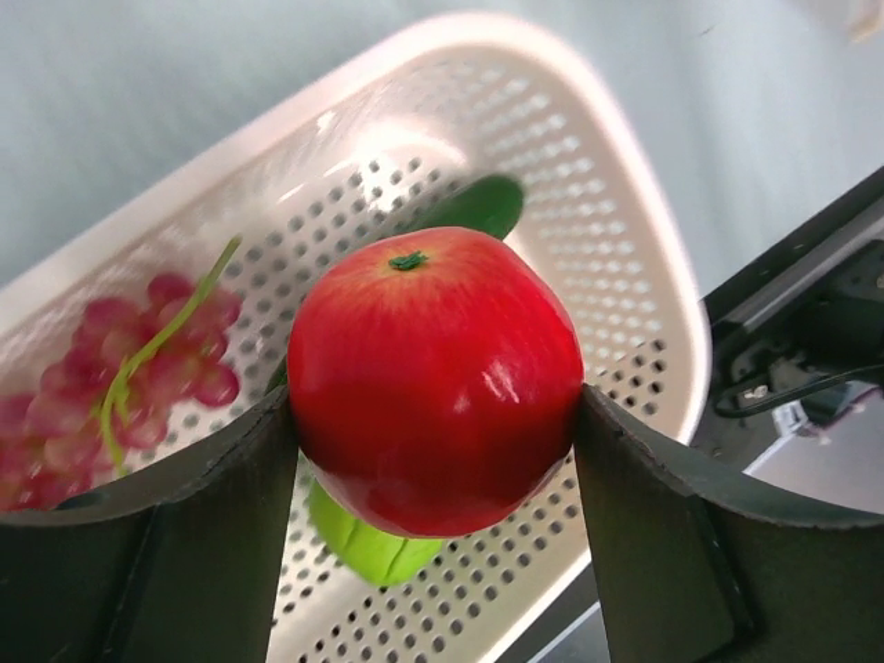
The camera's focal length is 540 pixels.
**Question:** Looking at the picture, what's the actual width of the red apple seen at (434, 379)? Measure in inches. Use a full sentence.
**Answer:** The real width of the red apple seen at (434, 379) is roughly 2.8 inches.

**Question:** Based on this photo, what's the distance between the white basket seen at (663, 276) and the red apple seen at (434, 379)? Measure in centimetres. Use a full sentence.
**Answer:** Between the white basket seen at (663, 276) and the red apple seen at (434, 379), the distance is 17.6 centimetres.

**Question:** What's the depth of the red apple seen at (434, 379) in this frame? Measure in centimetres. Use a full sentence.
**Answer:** The red apple seen at (434, 379) is at a depth of 11.6 centimetres.

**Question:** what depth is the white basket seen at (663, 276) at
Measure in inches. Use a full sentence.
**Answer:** The camera is separated from the white basket seen at (663, 276) by 9.9 inches.

